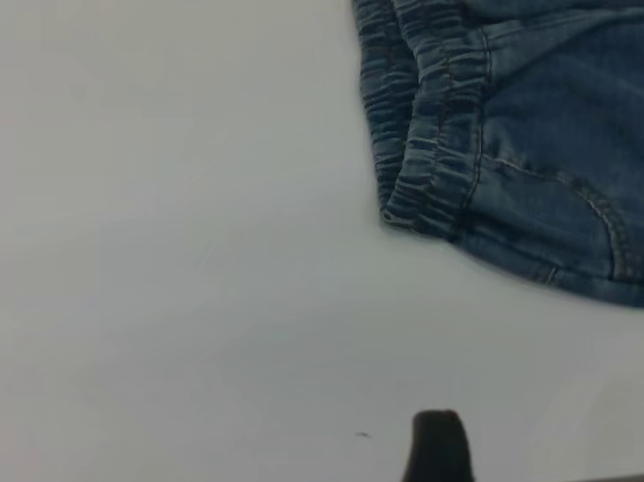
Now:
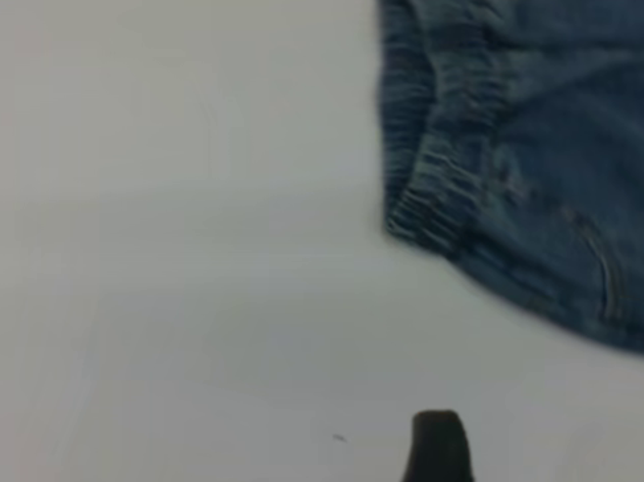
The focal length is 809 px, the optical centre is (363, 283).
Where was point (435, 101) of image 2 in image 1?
[417, 86]
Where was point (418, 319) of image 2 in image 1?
[427, 305]
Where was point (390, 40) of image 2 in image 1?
[367, 32]
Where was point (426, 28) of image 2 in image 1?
[400, 14]
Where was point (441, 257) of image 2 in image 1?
[443, 241]
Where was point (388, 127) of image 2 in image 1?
[375, 119]
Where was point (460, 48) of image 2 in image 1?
[437, 29]
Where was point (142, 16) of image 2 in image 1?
[123, 45]
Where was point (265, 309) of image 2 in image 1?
[275, 314]
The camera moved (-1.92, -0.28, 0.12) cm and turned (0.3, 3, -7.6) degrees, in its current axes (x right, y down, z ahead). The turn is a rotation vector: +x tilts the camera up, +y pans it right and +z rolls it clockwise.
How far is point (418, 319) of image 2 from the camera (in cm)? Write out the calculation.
In image 1: (427, 305)
Lens distortion: small
Corrected for the turn = (427, 305) rotated by (-0.3, -3, 7.6) degrees = (381, 315)
Disparity in x = 381 - 418 = -37 px
Pixels from centre = 381 - 363 = 18 px
Depth = (focal length * move right - pixels from centre * move ahead) / disparity = (809 * (-1.92) - 18 * 0.12) / (-37) = (-1553.28 - 2.16) / (-37) = -1555.44 / (-37) = 42.0 cm
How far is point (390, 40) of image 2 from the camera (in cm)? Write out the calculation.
In image 1: (367, 32)
Lens distortion: small
Corrected for the turn = (367, 32) rotated by (-0.3, -3, 7.6) degrees = (358, 37)
Disparity in x = 358 - 390 = -32 px
Pixels from centre = 358 - 363 = -5 px
Depth = (focal length * move right - pixels from centre * move ahead) / disparity = (809 * (-1.92) - (-5) * 0.12) / (-32) = (-1553.28 - (-0.6)) / (-32) = -1552.68 / (-32) = 48.5 cm
